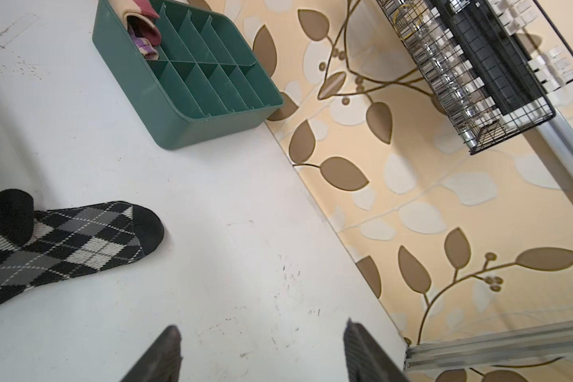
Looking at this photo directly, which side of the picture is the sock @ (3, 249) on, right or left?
Left

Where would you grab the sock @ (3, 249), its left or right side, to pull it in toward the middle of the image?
Right

